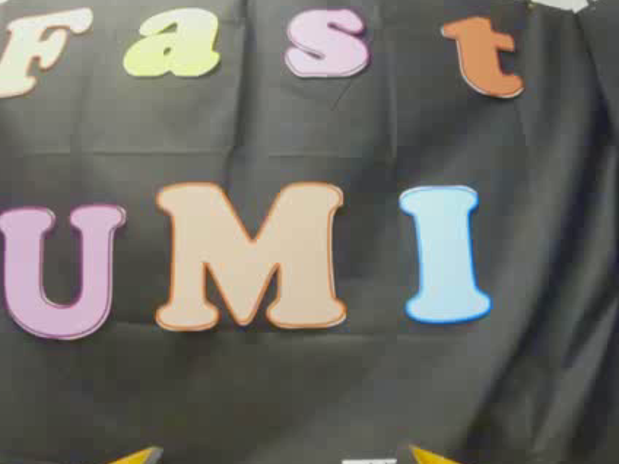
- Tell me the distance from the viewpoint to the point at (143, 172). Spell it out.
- ninety-nine centimetres
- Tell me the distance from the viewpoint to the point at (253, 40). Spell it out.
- one hundred ten centimetres
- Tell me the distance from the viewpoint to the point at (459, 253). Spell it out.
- ninety-seven centimetres
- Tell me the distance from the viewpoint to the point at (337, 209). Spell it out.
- one hundred centimetres
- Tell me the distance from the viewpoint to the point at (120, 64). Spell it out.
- one hundred six centimetres
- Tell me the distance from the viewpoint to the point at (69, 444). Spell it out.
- eighty-one centimetres
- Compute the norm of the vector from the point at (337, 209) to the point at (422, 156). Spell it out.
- twenty-four centimetres
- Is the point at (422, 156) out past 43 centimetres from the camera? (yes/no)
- yes
